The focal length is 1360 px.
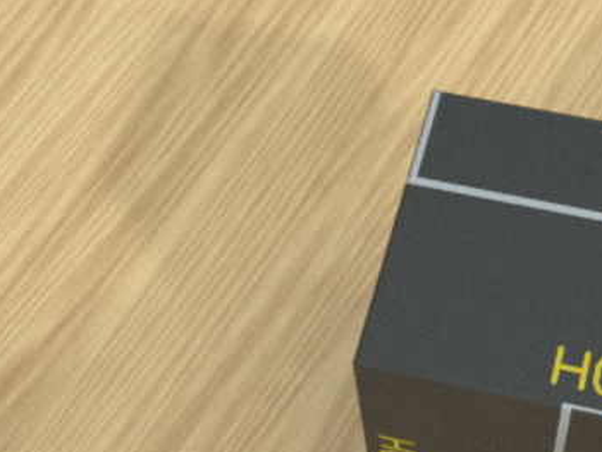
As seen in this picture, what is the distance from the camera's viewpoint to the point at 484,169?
27.5 centimetres

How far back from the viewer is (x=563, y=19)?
1.800 feet

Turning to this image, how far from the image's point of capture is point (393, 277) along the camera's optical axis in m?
0.264

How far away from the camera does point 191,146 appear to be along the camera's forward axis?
1.754 feet

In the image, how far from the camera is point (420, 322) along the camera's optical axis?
0.259 meters

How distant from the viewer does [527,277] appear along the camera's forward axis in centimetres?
26.2

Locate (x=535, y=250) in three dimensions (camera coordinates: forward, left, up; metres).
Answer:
(0.264, -0.046, -0.005)

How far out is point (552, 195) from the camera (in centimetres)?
27.0

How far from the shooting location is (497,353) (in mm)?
254

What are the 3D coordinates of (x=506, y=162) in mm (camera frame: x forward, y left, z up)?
(275, -42, 13)

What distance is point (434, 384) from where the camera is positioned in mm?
255
